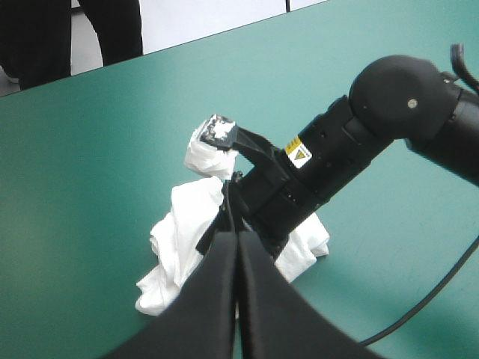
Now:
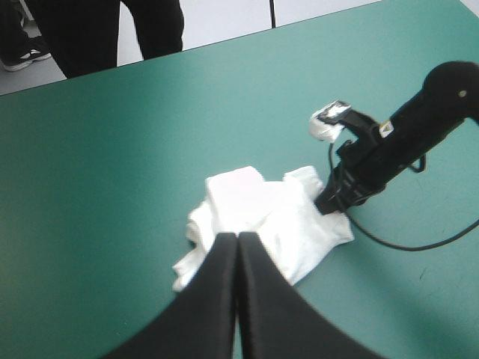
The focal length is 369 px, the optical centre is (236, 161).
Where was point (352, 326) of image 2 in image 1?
[377, 324]
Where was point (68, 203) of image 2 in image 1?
[84, 200]
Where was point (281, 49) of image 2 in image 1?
[297, 34]
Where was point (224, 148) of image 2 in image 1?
hidden
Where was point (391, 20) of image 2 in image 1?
out of view
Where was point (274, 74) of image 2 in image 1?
[290, 61]
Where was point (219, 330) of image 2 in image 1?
on the gripper
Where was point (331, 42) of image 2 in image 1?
[349, 24]
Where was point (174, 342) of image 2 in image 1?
on the gripper
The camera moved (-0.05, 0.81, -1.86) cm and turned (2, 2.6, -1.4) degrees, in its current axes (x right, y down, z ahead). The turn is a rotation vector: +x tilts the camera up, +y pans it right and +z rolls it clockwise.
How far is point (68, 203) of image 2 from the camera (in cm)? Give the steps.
In image 1: (84, 200)
Lens distortion: small
With the camera's turn undone = (84, 200) rotated by (-2, -2.6, 1.4) degrees = (62, 210)
Parallax in y = 210 − 203 = 7 px, too small to triangulate
Estimated depth ≈ 53.3 cm
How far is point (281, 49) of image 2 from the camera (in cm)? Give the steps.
In image 1: (297, 34)
Lens distortion: small
With the camera's turn undone = (297, 34) rotated by (-2, -2.6, 1.4) degrees = (282, 50)
Parallax in x = 282 − 281 = 1 px, too small to triangulate
Estimated depth ≈ 71.1 cm
